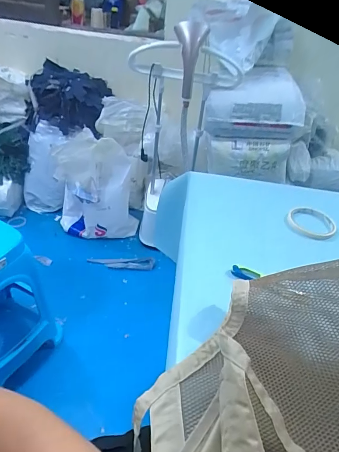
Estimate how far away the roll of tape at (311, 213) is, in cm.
65.2
